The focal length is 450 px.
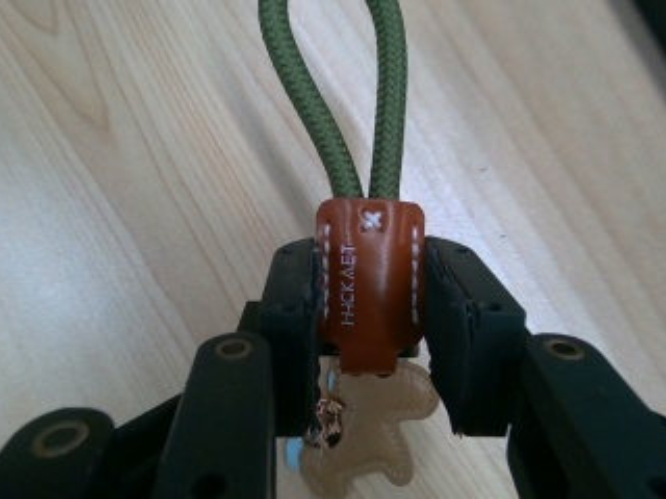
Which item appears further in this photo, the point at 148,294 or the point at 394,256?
the point at 148,294

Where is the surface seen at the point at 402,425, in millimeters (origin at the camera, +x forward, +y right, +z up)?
(152, 23, -59)

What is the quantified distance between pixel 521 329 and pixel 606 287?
0.335ft

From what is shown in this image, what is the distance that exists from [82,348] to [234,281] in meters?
0.06

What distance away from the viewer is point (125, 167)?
0.510ft

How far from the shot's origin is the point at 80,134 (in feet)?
0.51

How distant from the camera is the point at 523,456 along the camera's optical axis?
71mm

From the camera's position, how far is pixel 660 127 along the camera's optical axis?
15.7 cm

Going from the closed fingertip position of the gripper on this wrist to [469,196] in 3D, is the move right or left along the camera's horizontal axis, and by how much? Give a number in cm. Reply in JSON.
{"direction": "right", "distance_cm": 3.8}

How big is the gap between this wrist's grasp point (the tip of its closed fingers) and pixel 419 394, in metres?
0.04

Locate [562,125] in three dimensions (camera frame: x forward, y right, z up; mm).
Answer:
(157, 80, 43)

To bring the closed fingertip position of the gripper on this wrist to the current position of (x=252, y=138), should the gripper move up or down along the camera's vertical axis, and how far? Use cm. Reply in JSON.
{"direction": "up", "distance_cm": 4.5}

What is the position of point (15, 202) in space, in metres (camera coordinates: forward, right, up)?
(0.155, -0.110, 0.016)

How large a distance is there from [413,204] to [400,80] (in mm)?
27

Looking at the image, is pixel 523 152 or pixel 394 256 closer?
pixel 394 256

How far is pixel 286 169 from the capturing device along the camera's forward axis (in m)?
0.16

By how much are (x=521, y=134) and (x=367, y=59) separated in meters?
0.06

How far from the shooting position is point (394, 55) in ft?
0.31

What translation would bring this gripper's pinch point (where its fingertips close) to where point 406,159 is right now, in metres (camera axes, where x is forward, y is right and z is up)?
(0.044, 0.017, 0.038)

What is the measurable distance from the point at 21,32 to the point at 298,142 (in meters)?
0.10

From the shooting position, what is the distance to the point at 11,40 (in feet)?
0.52

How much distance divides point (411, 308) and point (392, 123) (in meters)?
0.04

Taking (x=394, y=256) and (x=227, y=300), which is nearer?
(x=394, y=256)

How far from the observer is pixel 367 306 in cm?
9.4

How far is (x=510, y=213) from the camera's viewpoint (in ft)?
0.51
